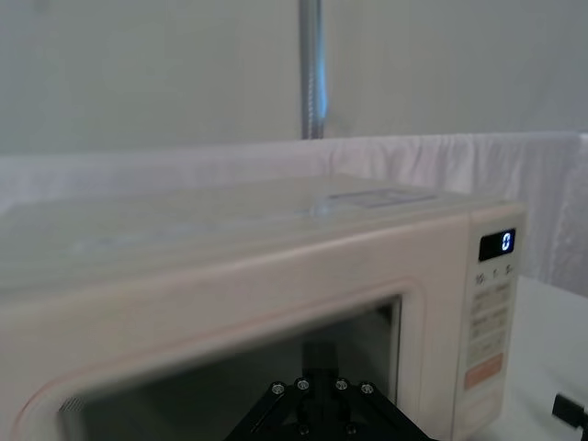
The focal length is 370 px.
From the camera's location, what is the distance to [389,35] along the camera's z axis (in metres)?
0.866

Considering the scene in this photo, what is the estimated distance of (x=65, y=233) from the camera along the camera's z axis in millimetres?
266

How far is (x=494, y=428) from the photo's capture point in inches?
15.02

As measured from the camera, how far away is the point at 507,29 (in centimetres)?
98.8

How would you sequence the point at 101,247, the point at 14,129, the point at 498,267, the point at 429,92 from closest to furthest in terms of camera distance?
the point at 101,247, the point at 498,267, the point at 14,129, the point at 429,92

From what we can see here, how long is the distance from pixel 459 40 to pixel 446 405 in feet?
3.059

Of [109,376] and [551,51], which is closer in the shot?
[109,376]

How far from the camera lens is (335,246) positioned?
0.752 feet

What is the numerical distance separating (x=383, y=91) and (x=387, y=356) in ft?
2.516

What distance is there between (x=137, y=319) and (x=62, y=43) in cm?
65.6

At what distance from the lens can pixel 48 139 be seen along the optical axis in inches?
25.20

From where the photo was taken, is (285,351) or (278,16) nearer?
(285,351)

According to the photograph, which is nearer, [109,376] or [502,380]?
[109,376]

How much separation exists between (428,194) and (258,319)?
0.826 feet

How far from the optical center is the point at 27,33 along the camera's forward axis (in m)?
0.596

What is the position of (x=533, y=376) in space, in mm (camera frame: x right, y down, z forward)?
(303, 199, 462)

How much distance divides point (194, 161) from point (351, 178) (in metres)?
0.228

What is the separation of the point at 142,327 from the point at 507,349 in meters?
0.358

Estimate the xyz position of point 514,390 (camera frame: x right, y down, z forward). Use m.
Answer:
(0.264, 0.205, 0.436)

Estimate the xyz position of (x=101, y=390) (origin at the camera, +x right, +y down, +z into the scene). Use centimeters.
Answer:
(-9.4, 8.1, 17.3)

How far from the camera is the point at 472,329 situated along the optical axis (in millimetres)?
329

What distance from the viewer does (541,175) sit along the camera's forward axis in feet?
2.836

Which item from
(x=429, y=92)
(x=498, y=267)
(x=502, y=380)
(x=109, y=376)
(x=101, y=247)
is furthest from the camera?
(x=429, y=92)
